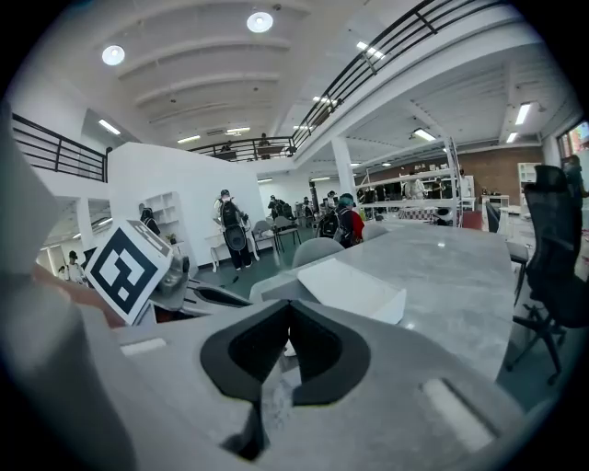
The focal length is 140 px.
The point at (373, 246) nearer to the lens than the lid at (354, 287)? No.
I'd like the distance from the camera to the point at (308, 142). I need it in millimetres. About 3507 millimetres.
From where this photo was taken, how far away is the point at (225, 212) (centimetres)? About 238.2 centimetres.
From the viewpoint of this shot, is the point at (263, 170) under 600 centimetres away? Yes.
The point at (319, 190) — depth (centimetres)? About 491.3 centimetres.
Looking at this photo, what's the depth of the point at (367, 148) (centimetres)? About 370.4 centimetres.
